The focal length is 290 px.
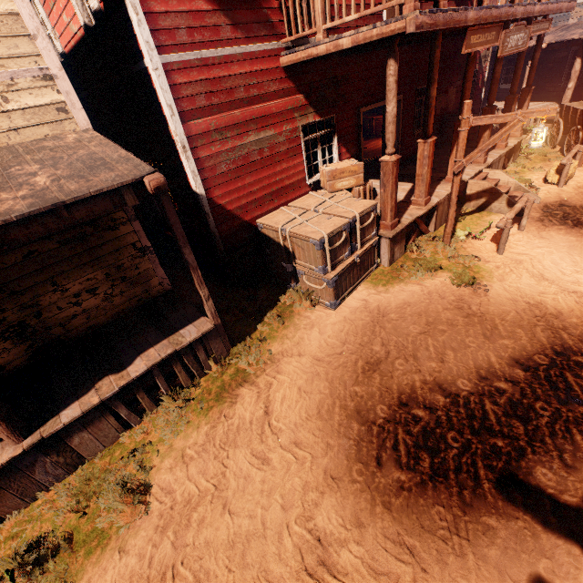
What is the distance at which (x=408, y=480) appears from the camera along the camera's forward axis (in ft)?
12.3

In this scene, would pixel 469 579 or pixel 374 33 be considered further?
pixel 374 33

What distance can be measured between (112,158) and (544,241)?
31.1 feet

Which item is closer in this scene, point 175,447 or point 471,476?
point 471,476

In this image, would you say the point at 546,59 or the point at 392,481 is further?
the point at 546,59

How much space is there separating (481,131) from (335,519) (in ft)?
37.5

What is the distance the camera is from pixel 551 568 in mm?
2928

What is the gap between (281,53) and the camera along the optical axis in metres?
6.64

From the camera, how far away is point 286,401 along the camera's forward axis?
4.95 m

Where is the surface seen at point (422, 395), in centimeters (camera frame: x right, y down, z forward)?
(208, 166, 464)

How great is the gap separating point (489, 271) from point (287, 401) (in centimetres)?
555

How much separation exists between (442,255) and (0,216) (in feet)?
27.4

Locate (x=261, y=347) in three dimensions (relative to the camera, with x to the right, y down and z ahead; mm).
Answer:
(-616, 1165, 6062)

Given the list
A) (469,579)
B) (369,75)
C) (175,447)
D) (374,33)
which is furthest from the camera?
(369,75)

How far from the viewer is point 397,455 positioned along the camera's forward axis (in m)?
4.01

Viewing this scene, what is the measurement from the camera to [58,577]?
349cm

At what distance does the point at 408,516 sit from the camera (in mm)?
3453

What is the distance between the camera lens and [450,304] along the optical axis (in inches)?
242

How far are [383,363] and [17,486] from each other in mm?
5791

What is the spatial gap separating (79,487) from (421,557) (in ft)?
15.2

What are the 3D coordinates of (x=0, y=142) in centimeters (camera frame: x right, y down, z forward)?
(-414, -212, 415)

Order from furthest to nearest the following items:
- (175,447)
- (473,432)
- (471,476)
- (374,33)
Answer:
(374,33) > (175,447) > (473,432) > (471,476)

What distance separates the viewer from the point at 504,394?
4.43 meters
